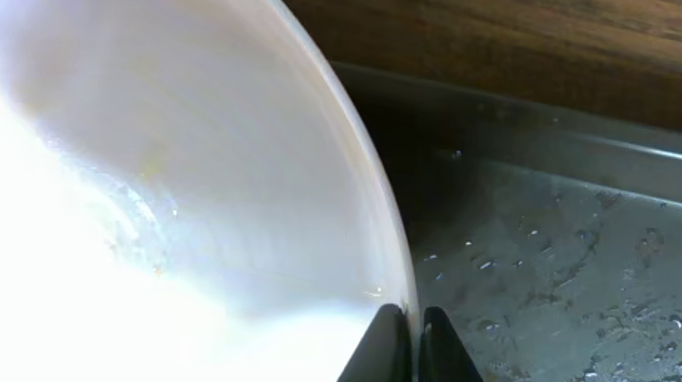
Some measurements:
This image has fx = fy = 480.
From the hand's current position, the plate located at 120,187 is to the left.
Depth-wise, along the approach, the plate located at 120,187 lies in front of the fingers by 3.9 cm.
